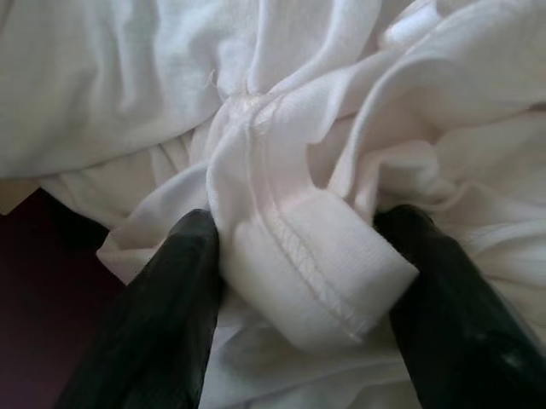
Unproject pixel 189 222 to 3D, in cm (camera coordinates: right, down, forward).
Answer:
(-1.9, 0.5, 8.0)

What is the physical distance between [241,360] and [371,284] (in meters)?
0.046

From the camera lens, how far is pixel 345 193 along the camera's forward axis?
0.241 ft

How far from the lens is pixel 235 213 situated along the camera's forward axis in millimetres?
80

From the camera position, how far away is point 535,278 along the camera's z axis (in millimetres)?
81

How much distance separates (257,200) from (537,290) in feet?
0.227

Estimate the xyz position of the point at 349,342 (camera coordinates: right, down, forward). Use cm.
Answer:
(1.5, 2.8, 6.8)

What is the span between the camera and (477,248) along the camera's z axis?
0.085 meters

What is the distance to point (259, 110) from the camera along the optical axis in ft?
0.265

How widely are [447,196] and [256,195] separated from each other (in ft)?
0.155

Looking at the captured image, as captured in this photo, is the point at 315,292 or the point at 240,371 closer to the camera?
the point at 315,292

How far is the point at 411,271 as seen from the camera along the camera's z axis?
0.064 m

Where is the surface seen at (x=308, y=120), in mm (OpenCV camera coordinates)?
(8, -18, 78)

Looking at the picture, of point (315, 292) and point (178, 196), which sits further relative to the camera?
point (178, 196)

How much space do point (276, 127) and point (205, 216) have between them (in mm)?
28

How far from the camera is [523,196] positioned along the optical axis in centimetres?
8.5

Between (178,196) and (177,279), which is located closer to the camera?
(177,279)

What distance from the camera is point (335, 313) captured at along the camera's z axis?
0.065m

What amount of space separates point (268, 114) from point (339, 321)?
4.7cm

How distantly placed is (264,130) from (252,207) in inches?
0.71

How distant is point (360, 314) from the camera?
0.217ft
